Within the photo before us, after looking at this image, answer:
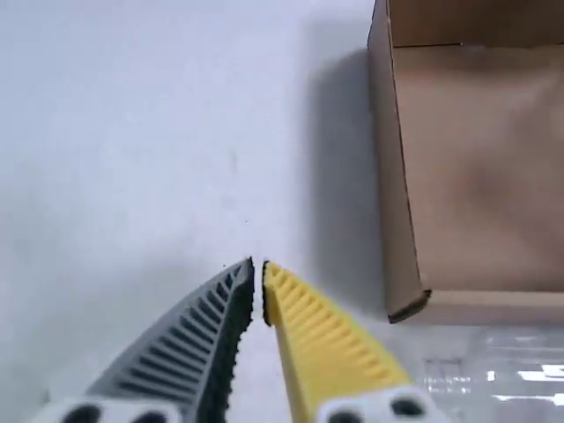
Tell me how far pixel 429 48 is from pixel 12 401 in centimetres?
24.6

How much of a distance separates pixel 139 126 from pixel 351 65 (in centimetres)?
11.2

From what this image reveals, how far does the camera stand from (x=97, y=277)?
0.17 metres

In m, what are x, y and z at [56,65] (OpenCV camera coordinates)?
(-0.116, -0.076, 0.215)

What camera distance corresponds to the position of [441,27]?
193mm

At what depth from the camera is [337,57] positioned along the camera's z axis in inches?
8.26

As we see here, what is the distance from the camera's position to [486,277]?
0.17 m

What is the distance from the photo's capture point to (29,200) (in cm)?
18.9

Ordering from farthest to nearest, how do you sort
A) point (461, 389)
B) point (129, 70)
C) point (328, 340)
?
1. point (129, 70)
2. point (461, 389)
3. point (328, 340)

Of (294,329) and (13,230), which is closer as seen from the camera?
(294,329)

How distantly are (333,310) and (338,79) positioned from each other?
5.27 inches

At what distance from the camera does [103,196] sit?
187 millimetres

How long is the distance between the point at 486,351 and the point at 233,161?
0.13m

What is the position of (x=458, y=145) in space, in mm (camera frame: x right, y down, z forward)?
(86, -29, 187)

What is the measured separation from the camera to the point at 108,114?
0.20m

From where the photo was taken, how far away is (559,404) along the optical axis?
0.468 ft

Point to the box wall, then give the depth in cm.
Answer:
(392, 175), 15.1 cm

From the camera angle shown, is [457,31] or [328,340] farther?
[457,31]

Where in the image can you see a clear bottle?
[493,374]
